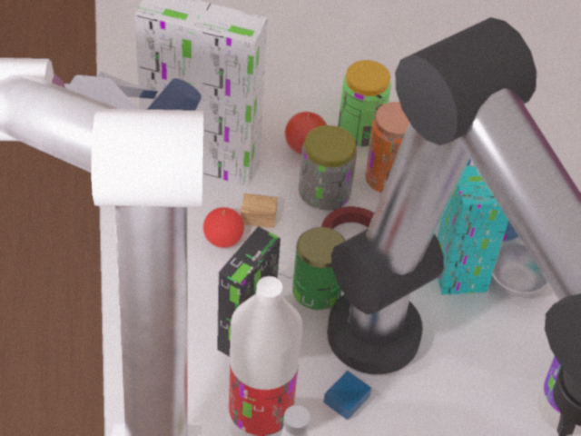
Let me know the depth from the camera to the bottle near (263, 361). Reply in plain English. In camera coordinates, the bottle near (263, 361) has a depth of 152 centimetres.
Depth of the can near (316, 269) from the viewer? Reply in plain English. Looking through the camera, the can near (316, 269) is about 177 centimetres away.
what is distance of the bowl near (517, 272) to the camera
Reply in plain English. The z-distance from the camera to the bowl near (517, 272) is 191 centimetres.
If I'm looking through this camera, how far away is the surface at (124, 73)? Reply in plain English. In camera coordinates, the surface at (124, 73) has a depth of 214 centimetres.
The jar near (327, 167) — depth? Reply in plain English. The z-distance from the camera to the jar near (327, 167) is 189 centimetres.
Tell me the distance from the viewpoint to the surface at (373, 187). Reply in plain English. In camera coordinates, the surface at (373, 187) has a depth of 199 centimetres.
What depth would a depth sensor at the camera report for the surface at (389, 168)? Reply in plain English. From the lens, the surface at (389, 168) is about 194 centimetres away.
